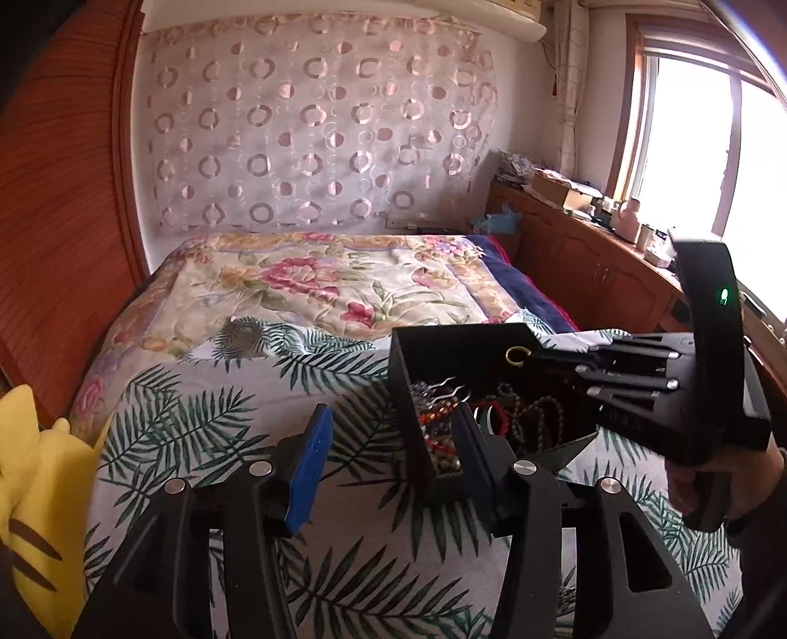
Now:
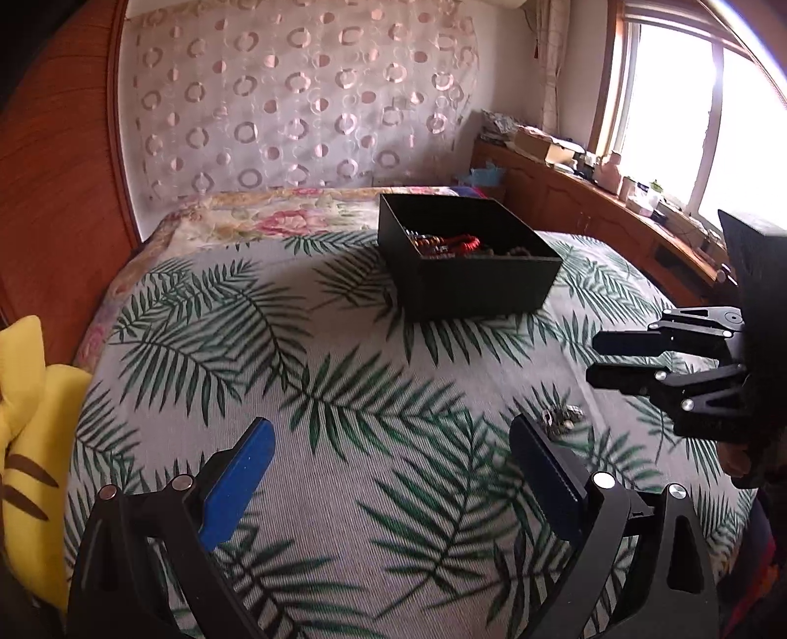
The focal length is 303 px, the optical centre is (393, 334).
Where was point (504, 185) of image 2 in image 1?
[520, 231]
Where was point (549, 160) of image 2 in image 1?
[567, 206]
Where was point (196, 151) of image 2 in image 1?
[207, 180]
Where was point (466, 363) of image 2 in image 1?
[474, 555]
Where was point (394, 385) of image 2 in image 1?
[398, 586]
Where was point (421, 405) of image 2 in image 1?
[423, 606]
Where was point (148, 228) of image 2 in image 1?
[157, 257]
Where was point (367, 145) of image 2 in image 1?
[382, 185]
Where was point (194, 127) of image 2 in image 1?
[206, 155]
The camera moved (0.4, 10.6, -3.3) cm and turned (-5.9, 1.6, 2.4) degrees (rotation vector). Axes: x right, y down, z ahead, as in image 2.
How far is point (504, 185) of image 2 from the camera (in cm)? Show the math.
In image 1: (520, 231)
Lens distortion: too large to triangulate
Estimated depth ≈ 171.0 cm
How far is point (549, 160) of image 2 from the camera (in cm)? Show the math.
In image 1: (567, 206)
Lens distortion: too large to triangulate
Estimated depth ≈ 136.4 cm
